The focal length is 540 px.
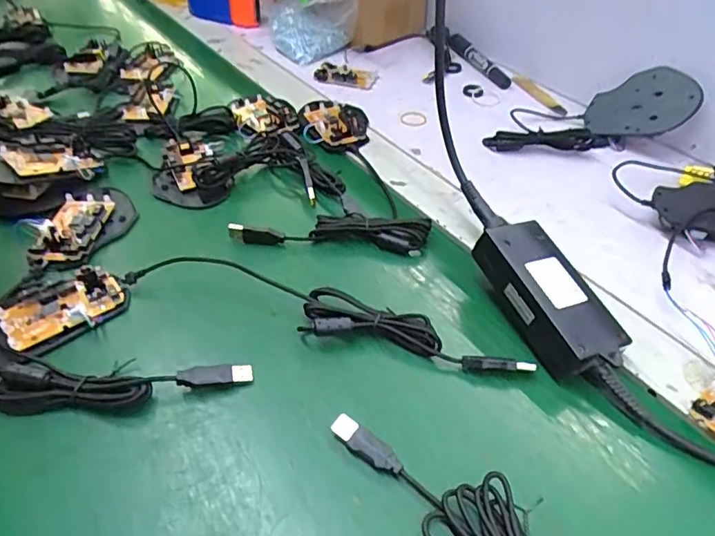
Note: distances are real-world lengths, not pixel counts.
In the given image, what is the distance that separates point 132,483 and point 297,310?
155mm

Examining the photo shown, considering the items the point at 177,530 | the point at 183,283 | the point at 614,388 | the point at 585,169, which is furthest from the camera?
the point at 585,169

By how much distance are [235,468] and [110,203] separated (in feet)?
1.05

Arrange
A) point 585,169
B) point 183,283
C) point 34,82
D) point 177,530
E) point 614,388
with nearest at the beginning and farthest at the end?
point 177,530
point 614,388
point 183,283
point 585,169
point 34,82

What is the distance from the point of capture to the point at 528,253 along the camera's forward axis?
1.269 ft

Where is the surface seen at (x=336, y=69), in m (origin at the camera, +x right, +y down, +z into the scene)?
(-0.027, -0.257, 0.696)

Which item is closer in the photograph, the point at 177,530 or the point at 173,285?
the point at 177,530

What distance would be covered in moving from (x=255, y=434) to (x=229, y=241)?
20.0 cm

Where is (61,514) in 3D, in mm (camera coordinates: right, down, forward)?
(-169, 140, 305)

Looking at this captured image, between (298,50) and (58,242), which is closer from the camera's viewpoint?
(58,242)

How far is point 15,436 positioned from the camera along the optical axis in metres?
0.34

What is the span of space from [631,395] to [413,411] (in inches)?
5.46

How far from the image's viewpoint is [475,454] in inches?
12.50

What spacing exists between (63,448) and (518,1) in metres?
0.84

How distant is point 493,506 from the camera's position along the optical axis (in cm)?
29.0

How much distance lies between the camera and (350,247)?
47.1 centimetres

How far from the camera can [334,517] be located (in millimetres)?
297

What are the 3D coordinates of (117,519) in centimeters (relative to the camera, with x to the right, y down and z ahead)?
(-13.5, 14.1, 30.2)

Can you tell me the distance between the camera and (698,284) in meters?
0.42

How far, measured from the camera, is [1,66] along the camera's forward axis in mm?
817

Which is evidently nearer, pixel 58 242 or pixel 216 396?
pixel 216 396

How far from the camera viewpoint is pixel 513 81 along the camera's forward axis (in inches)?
26.36

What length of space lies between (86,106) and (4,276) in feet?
1.03
